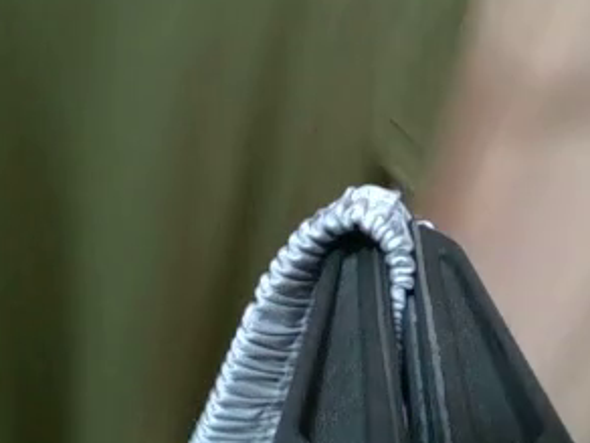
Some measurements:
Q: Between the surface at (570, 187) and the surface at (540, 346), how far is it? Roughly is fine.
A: 166 millimeters
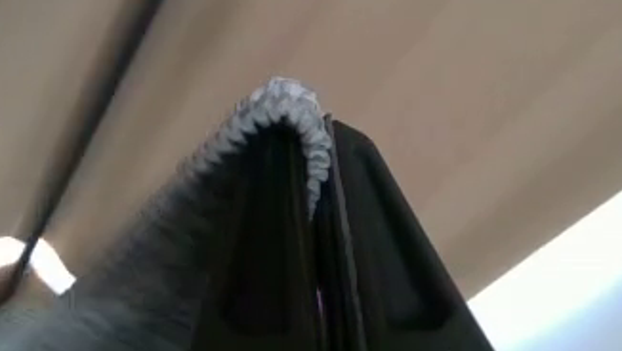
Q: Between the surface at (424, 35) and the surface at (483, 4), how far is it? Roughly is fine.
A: 69 millimeters
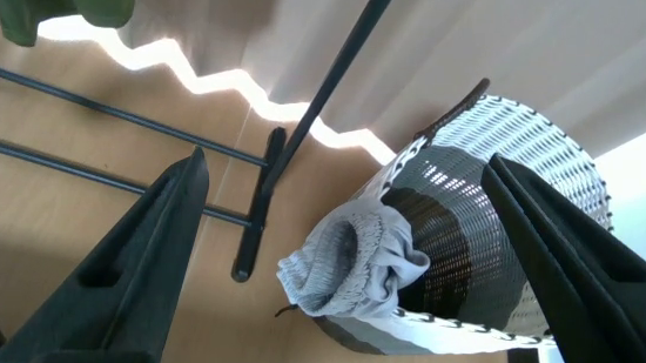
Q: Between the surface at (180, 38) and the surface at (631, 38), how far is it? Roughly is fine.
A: 903 millimeters
